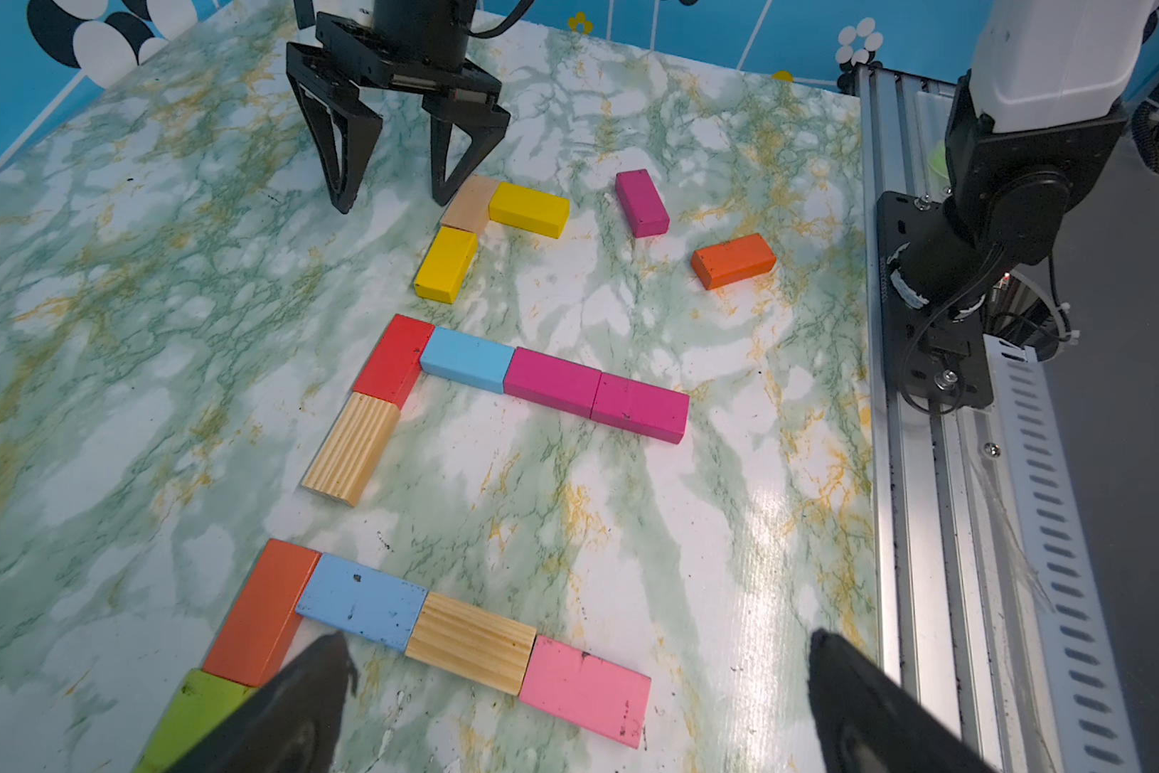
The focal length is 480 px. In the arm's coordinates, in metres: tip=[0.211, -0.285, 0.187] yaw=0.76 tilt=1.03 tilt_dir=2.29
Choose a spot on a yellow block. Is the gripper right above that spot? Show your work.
Yellow block: at (525, 209)
Where the gripper would land: (552, 689)
Offset right in the picture: about -0.025 m
Offset up in the picture: about 0.313 m
Picture right, in the arm's axes = (cos(yaw), sin(yaw)) = (cos(0.76), sin(0.76)) = (0.725, 0.689)
Picture up, in the arm's axes = (-sin(yaw), cos(yaw)) = (-0.689, 0.725)
Move = offset right * picture right + offset up * picture up = -0.025 * (0.725, 0.689) + 0.313 * (-0.689, 0.725) = (-0.234, 0.210) m
New position = tip + move = (0.211, -0.285) + (-0.234, 0.210) = (-0.023, -0.075) m
Length of the move = sqrt((-0.234)^2 + 0.210^2) = 0.314 m
Lined up (within 0.02 m)? 0.314 >= 0.02, so no
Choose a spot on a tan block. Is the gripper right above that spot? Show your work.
Tan block: at (345, 464)
Where the gripper would land: (552, 689)
Offset right in the picture: about -0.122 m
Offset up in the picture: about 0.107 m
Picture right, in the arm's axes = (cos(yaw), sin(yaw)) = (cos(0.76), sin(0.76)) = (0.725, 0.689)
Picture up, in the arm's axes = (-sin(yaw), cos(yaw)) = (-0.689, 0.725)
Move = offset right * picture right + offset up * picture up = -0.122 * (0.725, 0.689) + 0.107 * (-0.689, 0.725) = (-0.162, -0.006) m
New position = tip + move = (0.211, -0.285) + (-0.162, -0.006) = (0.049, -0.291) m
Length of the move = sqrt((-0.162)^2 + (-0.006)^2) = 0.162 m
Lined up (within 0.02 m)? 0.162 >= 0.02, so no
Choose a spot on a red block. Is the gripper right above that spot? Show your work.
Red block: at (387, 377)
Where the gripper would land: (552, 689)
Offset right in the picture: about -0.108 m
Offset up in the picture: about 0.162 m
Picture right, in the arm's axes = (cos(yaw), sin(yaw)) = (cos(0.76), sin(0.76)) = (0.725, 0.689)
Picture up, in the arm's axes = (-sin(yaw), cos(yaw)) = (-0.689, 0.725)
Move = offset right * picture right + offset up * picture up = -0.108 * (0.725, 0.689) + 0.162 * (-0.689, 0.725) = (-0.190, 0.043) m
New position = tip + move = (0.211, -0.285) + (-0.190, 0.043) = (0.021, -0.242) m
Length of the move = sqrt((-0.190)^2 + 0.043^2) = 0.195 m
Lined up (within 0.02 m)? 0.195 >= 0.02, so no
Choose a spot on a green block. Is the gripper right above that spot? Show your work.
Green block: at (207, 697)
Where the gripper would land: (552, 689)
Offset right in the picture: about -0.161 m
Offset up in the picture: about -0.002 m
Picture right, in the arm's axes = (cos(yaw), sin(yaw)) = (cos(0.76), sin(0.76)) = (0.725, 0.689)
Picture up, in the arm's axes = (-sin(yaw), cos(yaw)) = (-0.689, 0.725)
Move = offset right * picture right + offset up * picture up = -0.161 * (0.725, 0.689) + (-0.002) * (-0.689, 0.725) = (-0.115, -0.112) m
New position = tip + move = (0.211, -0.285) + (-0.115, -0.112) = (0.096, -0.397) m
Length of the move = sqrt((-0.115)^2 + (-0.112)^2) = 0.161 m
Lined up (within 0.02 m)? 0.161 >= 0.02, so no
